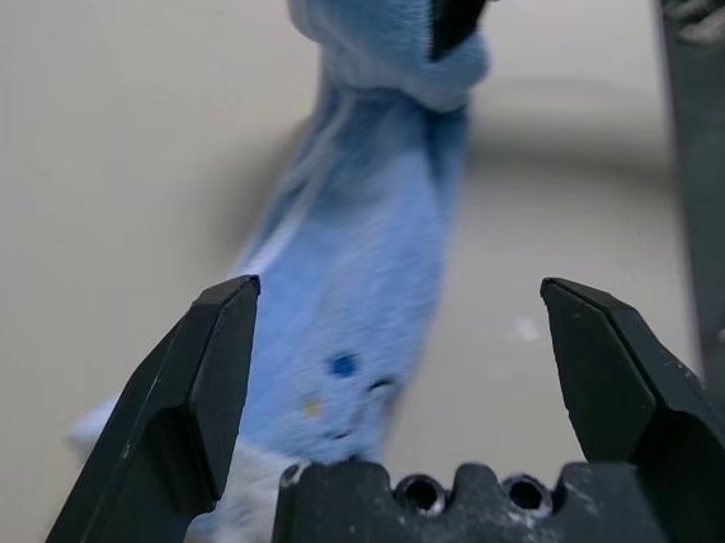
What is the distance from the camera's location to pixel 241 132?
35.9 centimetres

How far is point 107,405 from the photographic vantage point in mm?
219

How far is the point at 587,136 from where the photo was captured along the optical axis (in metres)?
0.342

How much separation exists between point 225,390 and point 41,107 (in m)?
0.409

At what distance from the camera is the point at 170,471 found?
79mm

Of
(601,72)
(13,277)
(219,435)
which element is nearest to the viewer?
(219,435)

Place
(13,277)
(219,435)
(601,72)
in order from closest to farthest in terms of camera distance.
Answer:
(219,435) < (13,277) < (601,72)

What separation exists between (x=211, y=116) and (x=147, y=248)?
0.138 m

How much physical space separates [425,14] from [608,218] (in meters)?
0.161

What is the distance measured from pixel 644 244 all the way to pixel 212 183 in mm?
261

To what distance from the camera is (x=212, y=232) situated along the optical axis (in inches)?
11.50

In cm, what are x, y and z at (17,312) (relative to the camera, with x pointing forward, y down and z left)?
(25.7, 2.1, 17.7)

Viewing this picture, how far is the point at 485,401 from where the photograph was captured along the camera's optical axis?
220 millimetres

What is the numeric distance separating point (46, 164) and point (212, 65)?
0.161 metres

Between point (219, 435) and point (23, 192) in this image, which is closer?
point (219, 435)

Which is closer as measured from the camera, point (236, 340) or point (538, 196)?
point (236, 340)

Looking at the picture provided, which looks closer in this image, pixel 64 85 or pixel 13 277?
pixel 13 277

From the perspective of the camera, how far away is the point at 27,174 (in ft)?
1.105

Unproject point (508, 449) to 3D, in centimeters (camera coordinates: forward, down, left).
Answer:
(20.5, 7.3, -6.0)

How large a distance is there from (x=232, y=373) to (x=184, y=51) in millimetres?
435

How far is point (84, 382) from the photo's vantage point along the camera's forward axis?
228mm

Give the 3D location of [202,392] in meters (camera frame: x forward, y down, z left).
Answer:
(0.082, 0.020, 0.026)

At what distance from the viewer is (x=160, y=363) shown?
0.280ft
